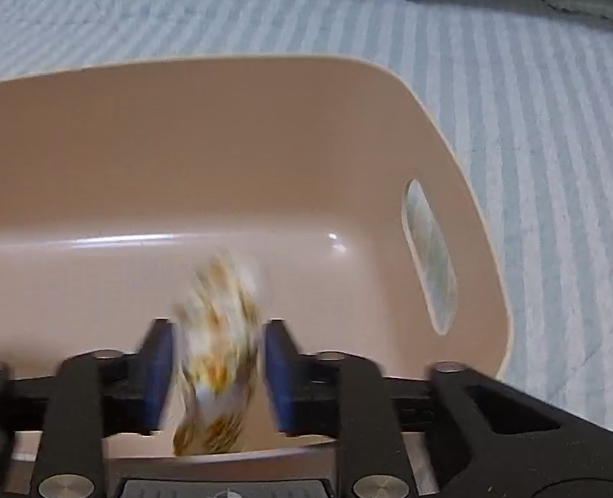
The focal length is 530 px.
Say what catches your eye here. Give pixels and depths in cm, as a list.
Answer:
- blurred packet (220,352): 12.3 cm
- bed (587,109): 41.5 cm

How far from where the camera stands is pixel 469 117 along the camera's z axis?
0.403 meters

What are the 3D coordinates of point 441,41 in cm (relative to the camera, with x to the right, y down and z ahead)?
(13.8, -19.9, 48.6)

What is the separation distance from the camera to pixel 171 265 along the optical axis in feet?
0.994

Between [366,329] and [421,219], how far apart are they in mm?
71

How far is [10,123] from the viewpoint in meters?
0.254

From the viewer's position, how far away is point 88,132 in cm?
26.7

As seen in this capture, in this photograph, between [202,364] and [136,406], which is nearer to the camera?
[136,406]

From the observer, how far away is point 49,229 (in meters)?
0.304

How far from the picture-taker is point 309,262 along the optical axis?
30.9 cm

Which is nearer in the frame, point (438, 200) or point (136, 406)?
point (136, 406)

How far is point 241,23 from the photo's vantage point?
1.637 feet

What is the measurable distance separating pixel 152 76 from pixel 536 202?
25.8 centimetres

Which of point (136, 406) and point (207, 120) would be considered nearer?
point (136, 406)

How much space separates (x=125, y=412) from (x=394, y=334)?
0.197 metres

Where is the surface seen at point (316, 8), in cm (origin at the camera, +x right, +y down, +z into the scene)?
(1.6, -25.4, 52.7)

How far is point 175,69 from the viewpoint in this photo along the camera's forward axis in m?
0.251
